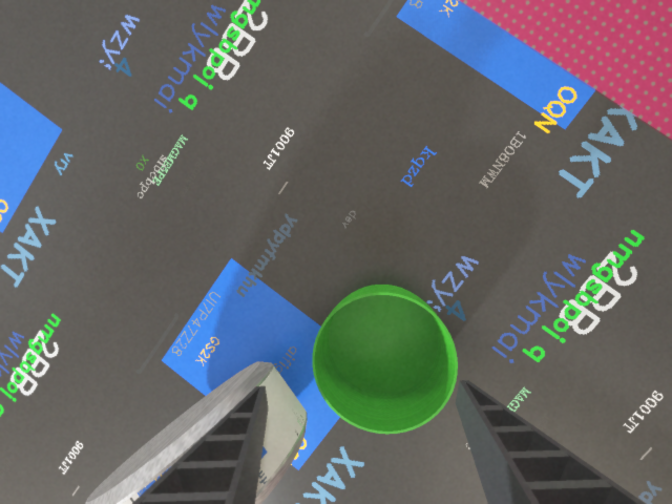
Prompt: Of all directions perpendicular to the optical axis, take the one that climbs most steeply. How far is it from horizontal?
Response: 8 degrees

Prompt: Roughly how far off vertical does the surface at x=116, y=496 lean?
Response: 46 degrees

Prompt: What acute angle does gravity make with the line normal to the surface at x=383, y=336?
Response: 0 degrees

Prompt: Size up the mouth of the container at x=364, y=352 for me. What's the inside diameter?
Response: 5.8 centimetres

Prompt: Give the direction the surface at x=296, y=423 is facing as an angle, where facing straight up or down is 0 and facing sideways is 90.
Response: 87 degrees

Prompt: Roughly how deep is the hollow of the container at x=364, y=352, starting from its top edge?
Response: 3.2 centimetres

